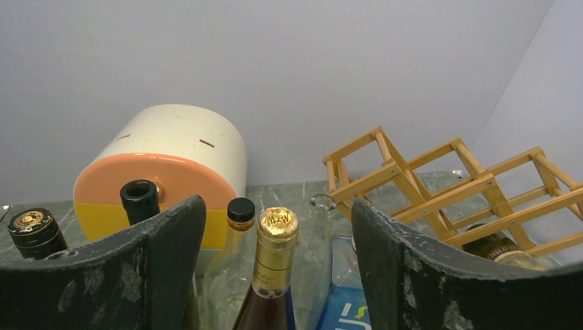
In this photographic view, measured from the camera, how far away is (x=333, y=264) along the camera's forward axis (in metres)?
0.241

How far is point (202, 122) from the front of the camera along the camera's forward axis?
1.527 feet

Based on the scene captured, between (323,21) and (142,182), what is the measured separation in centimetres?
45.4

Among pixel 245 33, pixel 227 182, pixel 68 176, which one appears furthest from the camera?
pixel 68 176

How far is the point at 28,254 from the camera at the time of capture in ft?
0.765

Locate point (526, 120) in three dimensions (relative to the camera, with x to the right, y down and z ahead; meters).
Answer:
(0.587, -0.111, 0.742)

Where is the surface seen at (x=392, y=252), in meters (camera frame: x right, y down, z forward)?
(0.031, 0.027, 0.091)

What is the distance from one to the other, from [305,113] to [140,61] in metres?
0.335

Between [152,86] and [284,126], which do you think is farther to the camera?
[284,126]

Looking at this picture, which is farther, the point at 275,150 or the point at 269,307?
the point at 275,150

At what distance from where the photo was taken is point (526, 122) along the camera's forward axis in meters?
0.742

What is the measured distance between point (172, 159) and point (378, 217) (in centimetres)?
31.6

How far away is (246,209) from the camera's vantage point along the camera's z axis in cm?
30.7

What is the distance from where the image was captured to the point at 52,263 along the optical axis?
6.3 centimetres

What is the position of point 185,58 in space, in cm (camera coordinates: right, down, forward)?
(-19.1, -19.1, 53.5)

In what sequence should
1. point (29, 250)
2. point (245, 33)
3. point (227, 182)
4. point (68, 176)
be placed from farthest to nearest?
1. point (68, 176)
2. point (245, 33)
3. point (227, 182)
4. point (29, 250)

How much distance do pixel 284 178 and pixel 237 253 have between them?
0.425m

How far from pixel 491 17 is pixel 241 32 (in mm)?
546

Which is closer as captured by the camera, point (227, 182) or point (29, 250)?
point (29, 250)

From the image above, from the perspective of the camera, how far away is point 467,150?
0.530 m

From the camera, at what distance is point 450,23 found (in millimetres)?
631

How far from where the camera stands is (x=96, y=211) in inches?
15.78

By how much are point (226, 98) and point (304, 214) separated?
0.991 feet
